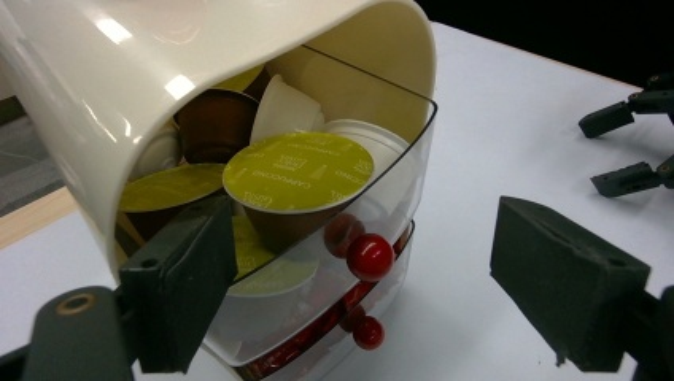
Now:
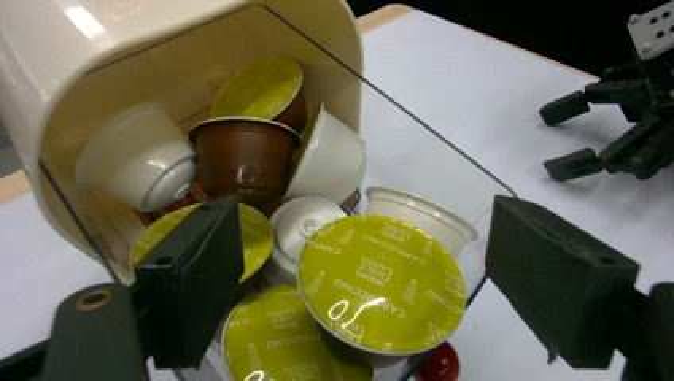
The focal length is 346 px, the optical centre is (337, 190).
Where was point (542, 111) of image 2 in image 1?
[582, 123]
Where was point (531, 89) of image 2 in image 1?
[565, 100]
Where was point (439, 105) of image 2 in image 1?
[470, 119]
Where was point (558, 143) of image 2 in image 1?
[602, 156]
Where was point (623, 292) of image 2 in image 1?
on the gripper
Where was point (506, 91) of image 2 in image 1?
[538, 102]
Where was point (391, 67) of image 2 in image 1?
hidden
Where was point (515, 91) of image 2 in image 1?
[548, 102]
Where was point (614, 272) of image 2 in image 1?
on the gripper
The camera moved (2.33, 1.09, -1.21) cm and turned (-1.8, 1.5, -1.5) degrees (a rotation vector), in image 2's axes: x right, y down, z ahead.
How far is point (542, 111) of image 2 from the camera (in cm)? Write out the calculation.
In image 1: (582, 123)
Lens distortion: small
Without the rotation = (582, 123) rotated by (1.8, -1.5, 1.5) degrees = (572, 119)
Shift in x = 572 - 542 = 30 px
Pixels from centre = 572 - 337 = 235 px
Depth = (focal length * move right - pixels from centre * move ahead) / shift = (346 * 2.33 - 235 * (-1.21)) / 30 = (806.18 - (-284.35)) / 30 = 1090.53 / 30 = 36.4 cm
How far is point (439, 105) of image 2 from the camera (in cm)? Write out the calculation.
In image 1: (470, 119)
Lens distortion: small
Without the rotation = (470, 119) rotated by (1.8, -1.5, 1.5) degrees = (463, 112)
Shift in x = 463 - 439 = 24 px
Pixels from centre = 463 - 337 = 126 px
Depth = (focal length * move right - pixels from centre * move ahead) / shift = (346 * 2.33 - 126 * (-1.21)) / 24 = (806.18 - (-152.46)) / 24 = 958.64 / 24 = 39.9 cm
